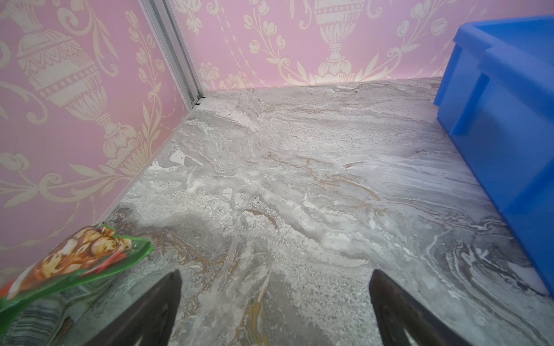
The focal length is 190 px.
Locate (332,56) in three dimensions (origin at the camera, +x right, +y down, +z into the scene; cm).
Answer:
(11.2, -20.8, 38.0)

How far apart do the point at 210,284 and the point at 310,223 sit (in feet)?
0.320

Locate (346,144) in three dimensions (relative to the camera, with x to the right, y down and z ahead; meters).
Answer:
(0.093, -0.031, 0.252)

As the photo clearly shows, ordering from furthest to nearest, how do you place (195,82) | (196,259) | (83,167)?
(195,82) > (83,167) > (196,259)

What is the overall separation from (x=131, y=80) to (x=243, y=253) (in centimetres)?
33.9

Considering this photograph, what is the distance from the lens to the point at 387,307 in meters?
0.080

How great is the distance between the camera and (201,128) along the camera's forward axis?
12.77 inches

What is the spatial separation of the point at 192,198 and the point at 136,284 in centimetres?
8.7

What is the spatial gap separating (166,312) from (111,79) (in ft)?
1.141

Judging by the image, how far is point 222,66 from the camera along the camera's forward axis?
0.431 metres

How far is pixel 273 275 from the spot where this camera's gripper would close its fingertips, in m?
0.068

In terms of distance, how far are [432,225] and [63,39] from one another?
0.447m

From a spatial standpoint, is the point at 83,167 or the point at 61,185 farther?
the point at 83,167

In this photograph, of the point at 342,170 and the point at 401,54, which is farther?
the point at 401,54

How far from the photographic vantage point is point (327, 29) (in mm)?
354

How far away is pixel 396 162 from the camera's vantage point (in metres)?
0.218

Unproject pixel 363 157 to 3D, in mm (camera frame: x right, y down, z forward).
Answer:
(105, -14, 231)

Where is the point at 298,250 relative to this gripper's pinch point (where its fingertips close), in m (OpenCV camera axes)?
(0.021, 0.014, 0.073)

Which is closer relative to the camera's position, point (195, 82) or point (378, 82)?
point (378, 82)

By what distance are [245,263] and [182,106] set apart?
40.7 centimetres

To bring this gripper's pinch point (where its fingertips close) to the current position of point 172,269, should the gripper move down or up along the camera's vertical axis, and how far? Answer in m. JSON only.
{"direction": "down", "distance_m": 0.031}

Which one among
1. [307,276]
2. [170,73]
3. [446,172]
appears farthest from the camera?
[170,73]

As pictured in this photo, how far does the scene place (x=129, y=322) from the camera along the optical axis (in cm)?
6.5

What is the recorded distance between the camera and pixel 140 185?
24.7cm

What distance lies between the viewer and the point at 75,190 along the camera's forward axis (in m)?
0.255

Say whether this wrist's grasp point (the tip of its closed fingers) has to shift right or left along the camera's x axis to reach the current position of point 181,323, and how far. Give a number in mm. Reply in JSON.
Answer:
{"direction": "left", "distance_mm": 68}

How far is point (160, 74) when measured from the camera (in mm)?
390
